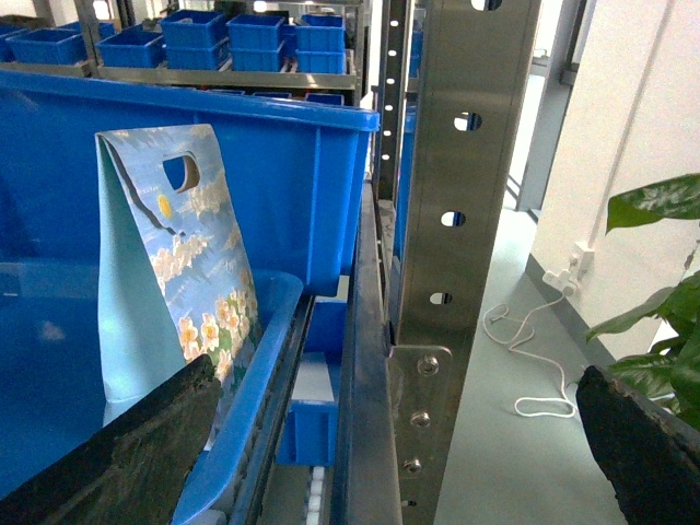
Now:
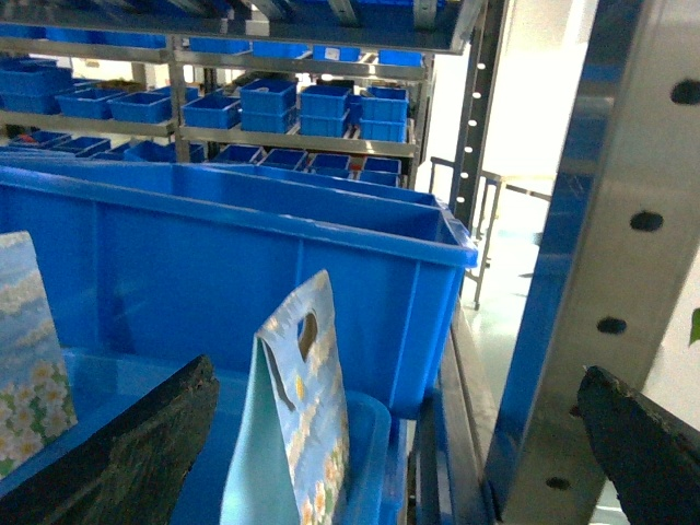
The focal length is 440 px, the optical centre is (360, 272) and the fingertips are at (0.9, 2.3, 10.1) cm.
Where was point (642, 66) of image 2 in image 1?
out of view
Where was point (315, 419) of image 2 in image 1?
[200, 258]
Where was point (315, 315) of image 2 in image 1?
[195, 160]
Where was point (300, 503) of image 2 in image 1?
[176, 318]
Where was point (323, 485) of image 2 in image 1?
[214, 320]
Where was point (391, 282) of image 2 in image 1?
[294, 154]
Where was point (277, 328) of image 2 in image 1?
[127, 138]
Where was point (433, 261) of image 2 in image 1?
[333, 126]
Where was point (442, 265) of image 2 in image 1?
[342, 129]
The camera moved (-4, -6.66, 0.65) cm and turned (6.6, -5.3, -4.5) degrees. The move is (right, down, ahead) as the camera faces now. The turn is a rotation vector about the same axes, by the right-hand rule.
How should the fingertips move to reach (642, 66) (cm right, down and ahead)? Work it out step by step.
Match in image 1: out of view, so can't triangulate
Estimated depth ≈ 16.5 cm
Right of the camera = (x − centre x) × depth / focal length = (642 − 360) × 16.5 / 440 = 10.6 cm
Down from the camera = (y − centre y) × depth / focal length = (66 − 272) × 16.5 / 440 = -7.7 cm
Offset = (right, down, depth) − fingertips = (10.6, -7.7, 16.5) − (0.9, 2.3, 10.1) = (9.7, -10.0, 6.4) cm
Between the fingers? no
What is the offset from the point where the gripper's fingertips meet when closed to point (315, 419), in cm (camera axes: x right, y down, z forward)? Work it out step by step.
Match in image 1: (200, 258)
Lens distortion: small
With the camera's turn undone = (200, 258) rotated by (-6.6, 5.3, 4.5) degrees = (244, 298)
Disparity in y = 298 − 419 = -121 px
Pixels from centre = 298 − 272 = 26 px
Depth = (focal length × move down − pixels from centre × move ahead) / disparity = (440 × (-6.66) − 26 × 0.65) / (-121) = (-2930.4 − 16.9) / (-121) = -2947.3 / (-121) = 24.4 cm
Right of the camera = (x − centre x) × depth / focal length = (315 − 360) × 24.4 / 440 = -2.5 cm
Down from the camera = (y − centre y) × depth / focal length = (419 − 272) × 24.4 / 440 = 8.2 cm
Offset = (right, down, depth) − fingertips = (-2.5, 8.2, 24.4) − (0.9, 2.3, 10.1) = (-3.4, 5.9, 14.3) cm
Between the fingers? no
